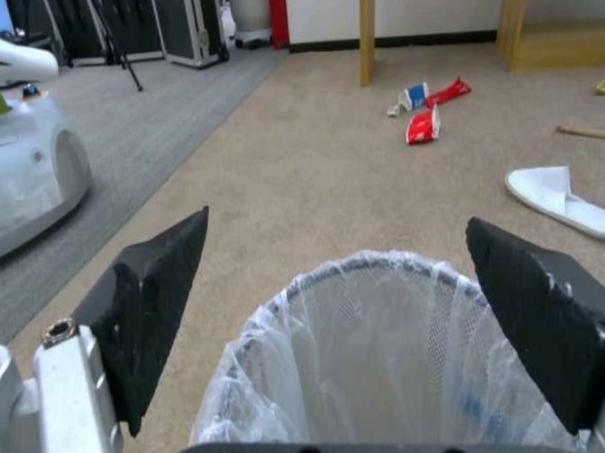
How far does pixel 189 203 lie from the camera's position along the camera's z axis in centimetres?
99.6

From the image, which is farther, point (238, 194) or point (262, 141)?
point (262, 141)

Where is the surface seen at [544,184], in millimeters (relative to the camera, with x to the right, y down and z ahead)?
(578, -75, 772)

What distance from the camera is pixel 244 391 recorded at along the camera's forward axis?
245mm

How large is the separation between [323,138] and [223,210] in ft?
1.44

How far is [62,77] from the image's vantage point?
8.503 feet

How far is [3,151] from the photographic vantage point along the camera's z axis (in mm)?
883

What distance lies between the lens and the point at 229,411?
22.9cm

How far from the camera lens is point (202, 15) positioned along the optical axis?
2.10 metres

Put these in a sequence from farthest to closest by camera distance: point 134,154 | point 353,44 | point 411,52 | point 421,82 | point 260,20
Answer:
point 260,20, point 353,44, point 411,52, point 421,82, point 134,154

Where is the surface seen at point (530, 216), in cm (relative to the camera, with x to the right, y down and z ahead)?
(52.7, -1.8, 74.7)

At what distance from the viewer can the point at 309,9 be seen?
206.4cm

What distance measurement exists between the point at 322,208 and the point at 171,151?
28.40 inches

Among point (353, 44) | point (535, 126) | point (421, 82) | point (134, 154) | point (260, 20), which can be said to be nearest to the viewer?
point (535, 126)

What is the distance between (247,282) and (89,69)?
2690 mm

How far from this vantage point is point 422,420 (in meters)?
0.32

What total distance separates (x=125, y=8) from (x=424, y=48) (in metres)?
2.11

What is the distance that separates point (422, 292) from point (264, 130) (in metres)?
1.10

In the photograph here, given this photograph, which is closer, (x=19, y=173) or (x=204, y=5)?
(x=19, y=173)

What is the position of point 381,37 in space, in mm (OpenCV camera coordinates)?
(480, -858, 2010)

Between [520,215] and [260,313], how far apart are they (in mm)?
723

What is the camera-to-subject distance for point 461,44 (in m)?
1.86

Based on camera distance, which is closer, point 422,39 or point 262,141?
point 262,141
